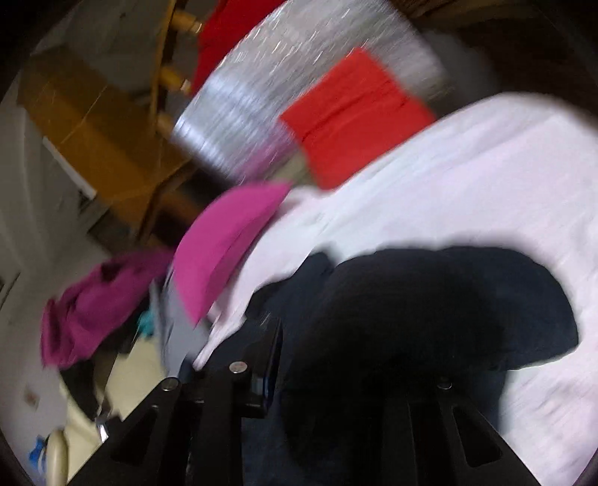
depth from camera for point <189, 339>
About 23.7 inches from the camera.
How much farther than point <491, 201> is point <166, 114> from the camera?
Point <166, 114> is 23.1 inches farther back.
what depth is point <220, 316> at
About 23.6 inches.
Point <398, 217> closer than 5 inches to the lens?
No.
